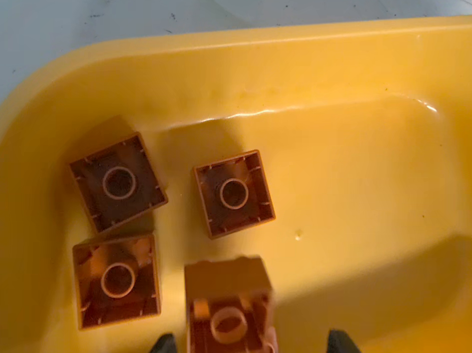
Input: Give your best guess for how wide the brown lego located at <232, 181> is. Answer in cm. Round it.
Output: 3 centimetres.
